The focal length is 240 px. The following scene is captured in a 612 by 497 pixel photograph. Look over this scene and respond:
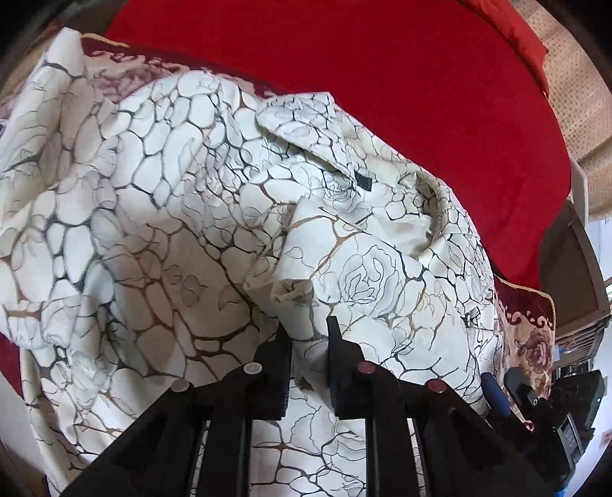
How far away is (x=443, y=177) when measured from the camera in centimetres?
39.1

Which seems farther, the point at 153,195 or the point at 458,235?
the point at 458,235

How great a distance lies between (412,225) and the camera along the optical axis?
0.229 m

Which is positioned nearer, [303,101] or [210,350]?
[210,350]

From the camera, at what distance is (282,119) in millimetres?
180

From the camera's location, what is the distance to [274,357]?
0.087 m

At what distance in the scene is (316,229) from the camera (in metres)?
0.126

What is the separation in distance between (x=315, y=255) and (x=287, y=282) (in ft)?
0.074

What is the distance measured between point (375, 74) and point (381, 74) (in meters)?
0.012

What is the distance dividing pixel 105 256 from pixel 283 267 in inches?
3.45

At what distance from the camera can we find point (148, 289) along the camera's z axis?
9.6 centimetres

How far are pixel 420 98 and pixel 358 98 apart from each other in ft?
0.403

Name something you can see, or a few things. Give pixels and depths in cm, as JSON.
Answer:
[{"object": "red quilt", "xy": [382, 77], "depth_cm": 30.5}]

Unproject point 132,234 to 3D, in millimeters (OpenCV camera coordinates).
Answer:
(-86, -14, 93)

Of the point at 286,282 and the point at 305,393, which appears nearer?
the point at 286,282

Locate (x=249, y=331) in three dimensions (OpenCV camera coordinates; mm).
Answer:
(-34, 42, 135)

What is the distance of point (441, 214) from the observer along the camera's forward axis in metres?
0.230

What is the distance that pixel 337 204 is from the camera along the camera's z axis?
20.1 cm
